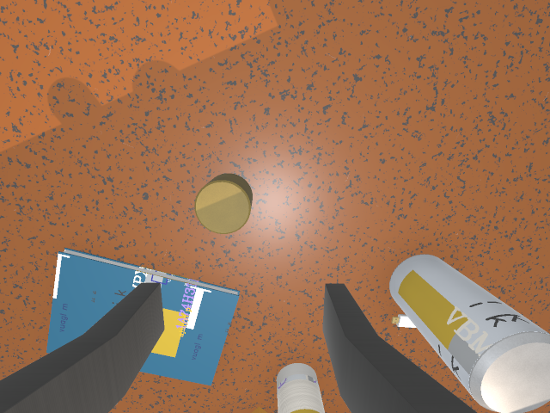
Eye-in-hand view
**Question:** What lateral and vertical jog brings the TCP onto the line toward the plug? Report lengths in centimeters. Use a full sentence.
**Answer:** You point straight at the plug after moving 15.7 cm right and 12.8 cm down.

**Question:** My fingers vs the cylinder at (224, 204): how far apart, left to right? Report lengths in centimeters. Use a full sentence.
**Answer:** The arm's lateral step to align the jaws with the cylinder at (224, 204) is 2.7 cm left.

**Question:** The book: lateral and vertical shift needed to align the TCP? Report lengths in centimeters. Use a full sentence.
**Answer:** Lining the jaws up with the book requires a translation of 8.1 cm left and 10.1 cm down.

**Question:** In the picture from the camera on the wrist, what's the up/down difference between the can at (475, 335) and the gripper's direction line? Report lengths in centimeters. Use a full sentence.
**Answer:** In the eye-in-hand camera, the up/down gap between the gripper's aim and the can at (475, 335) is 6.3 cm down.

